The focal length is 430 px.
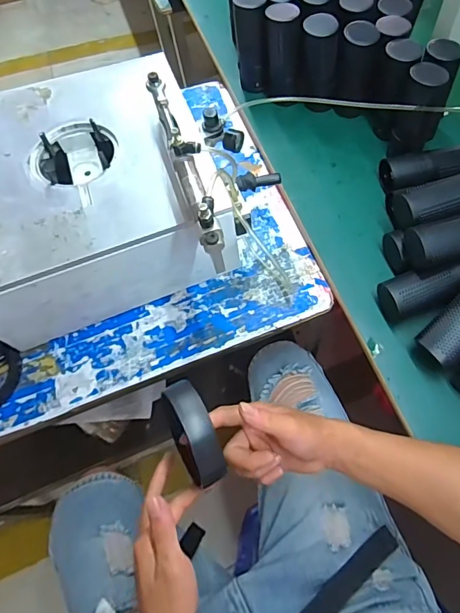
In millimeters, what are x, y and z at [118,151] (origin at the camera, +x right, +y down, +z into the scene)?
(-137, -198, 540)

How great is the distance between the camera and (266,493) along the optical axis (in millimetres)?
625

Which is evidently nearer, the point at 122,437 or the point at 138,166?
the point at 138,166

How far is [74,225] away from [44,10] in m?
2.097

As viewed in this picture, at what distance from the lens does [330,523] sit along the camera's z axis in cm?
56.3

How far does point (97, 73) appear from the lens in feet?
1.969

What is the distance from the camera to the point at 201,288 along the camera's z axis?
63.8cm

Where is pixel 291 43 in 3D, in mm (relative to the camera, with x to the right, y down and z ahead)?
(94, -413, 604)

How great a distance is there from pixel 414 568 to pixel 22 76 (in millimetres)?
2107

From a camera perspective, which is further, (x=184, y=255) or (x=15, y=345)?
(x=15, y=345)

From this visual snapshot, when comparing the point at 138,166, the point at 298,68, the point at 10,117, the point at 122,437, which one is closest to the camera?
the point at 138,166

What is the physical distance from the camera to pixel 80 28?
1.946 meters

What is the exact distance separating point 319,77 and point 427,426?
53.1cm

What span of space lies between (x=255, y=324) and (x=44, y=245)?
10.71 inches

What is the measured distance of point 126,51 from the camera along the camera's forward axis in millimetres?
1914

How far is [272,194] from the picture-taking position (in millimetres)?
677

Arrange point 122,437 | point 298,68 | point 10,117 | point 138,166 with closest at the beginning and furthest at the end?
point 138,166, point 10,117, point 298,68, point 122,437

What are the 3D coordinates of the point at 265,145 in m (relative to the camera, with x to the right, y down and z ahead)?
(0.060, -0.279, 0.704)

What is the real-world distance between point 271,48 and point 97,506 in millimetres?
710

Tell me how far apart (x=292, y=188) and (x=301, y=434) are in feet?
1.218

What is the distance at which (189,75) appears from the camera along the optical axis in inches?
46.88

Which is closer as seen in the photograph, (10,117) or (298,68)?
(10,117)

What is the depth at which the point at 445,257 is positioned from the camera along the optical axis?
50.8 cm
